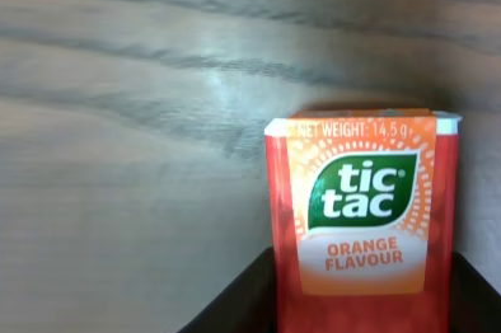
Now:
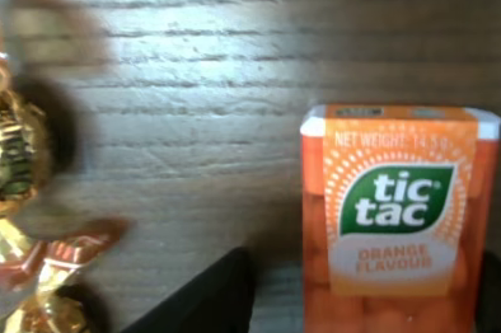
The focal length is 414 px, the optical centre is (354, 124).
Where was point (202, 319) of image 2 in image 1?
on the gripper
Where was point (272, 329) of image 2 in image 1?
out of view
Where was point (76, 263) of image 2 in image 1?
out of view
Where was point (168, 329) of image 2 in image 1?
on the gripper
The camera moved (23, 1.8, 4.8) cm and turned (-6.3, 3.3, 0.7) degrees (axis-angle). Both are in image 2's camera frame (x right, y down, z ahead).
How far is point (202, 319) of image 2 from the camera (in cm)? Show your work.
In image 1: it moves with the camera, so can't triangulate
Depth ≈ 7.3 cm
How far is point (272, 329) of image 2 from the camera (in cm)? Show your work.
In image 1: out of view, so can't triangulate
Depth ≈ 10.2 cm
